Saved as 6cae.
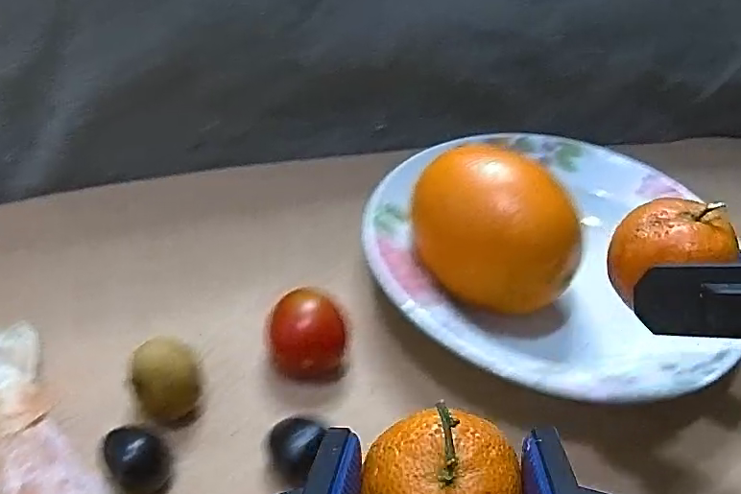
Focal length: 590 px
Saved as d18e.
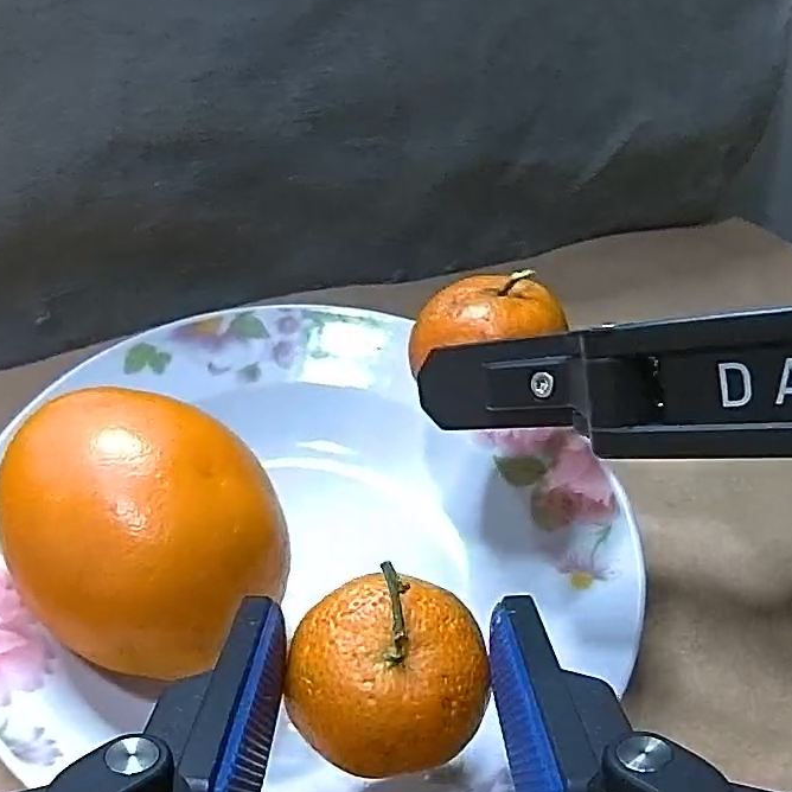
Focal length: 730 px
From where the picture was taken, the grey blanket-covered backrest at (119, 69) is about 19.8 cm away.
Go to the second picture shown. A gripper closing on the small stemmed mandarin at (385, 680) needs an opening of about 3.5 cm.
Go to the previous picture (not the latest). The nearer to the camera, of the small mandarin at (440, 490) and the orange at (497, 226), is the small mandarin.
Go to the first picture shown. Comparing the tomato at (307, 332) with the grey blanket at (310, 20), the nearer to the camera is the tomato.
